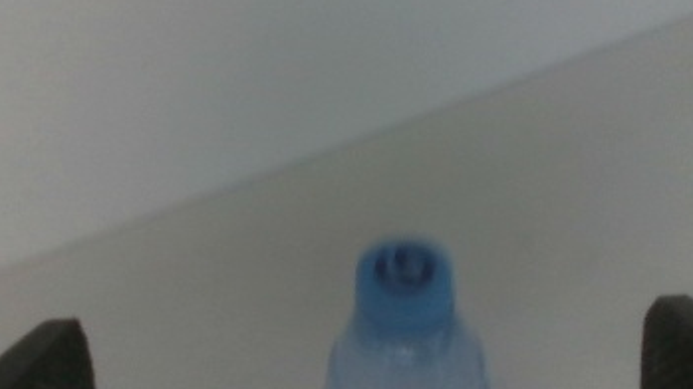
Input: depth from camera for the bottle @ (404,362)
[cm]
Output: 31.7
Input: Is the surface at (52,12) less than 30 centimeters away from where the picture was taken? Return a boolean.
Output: False
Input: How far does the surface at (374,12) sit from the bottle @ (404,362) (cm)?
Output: 29.2
